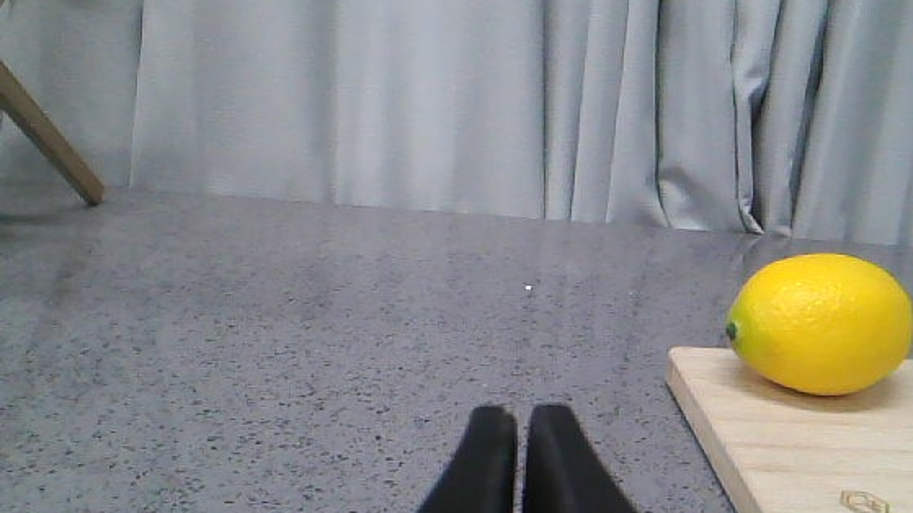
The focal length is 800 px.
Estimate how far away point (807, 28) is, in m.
0.696
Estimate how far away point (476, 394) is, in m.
0.398
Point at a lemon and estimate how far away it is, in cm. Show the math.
Location: (822, 322)
Opposite edges: (820, 254), (820, 394)
Apparent size = 394 − 254 = 140 px
Physical size ≈ 6.5 cm
Depth = focal length × physical size ÷ apparent size = 800 × 6.5 ÷ 140 = 37.1 cm
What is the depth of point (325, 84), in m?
0.729
